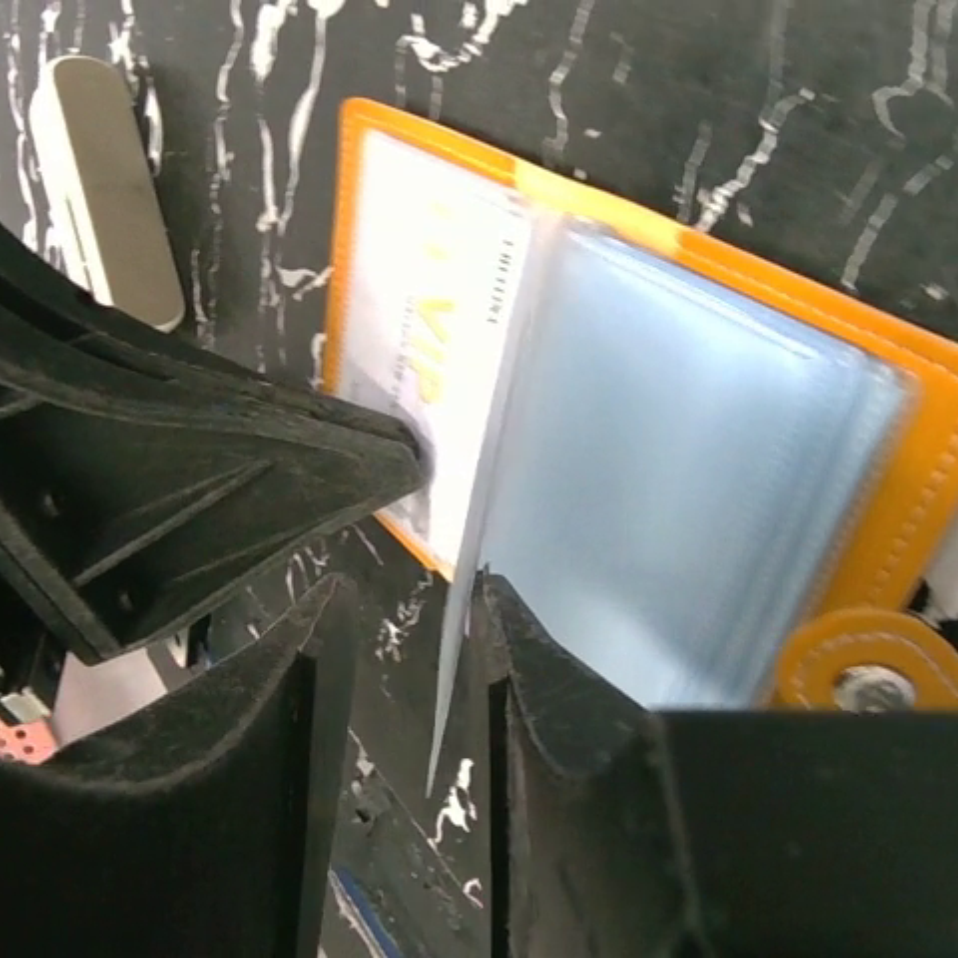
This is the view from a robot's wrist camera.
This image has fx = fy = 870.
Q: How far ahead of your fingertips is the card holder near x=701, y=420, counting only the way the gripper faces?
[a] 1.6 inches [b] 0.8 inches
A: [b]
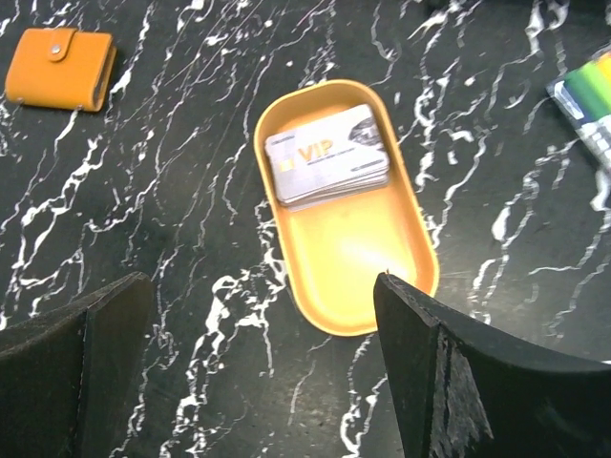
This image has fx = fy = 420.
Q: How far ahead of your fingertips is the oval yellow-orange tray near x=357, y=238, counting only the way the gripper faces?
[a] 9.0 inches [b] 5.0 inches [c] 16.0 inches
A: [b]
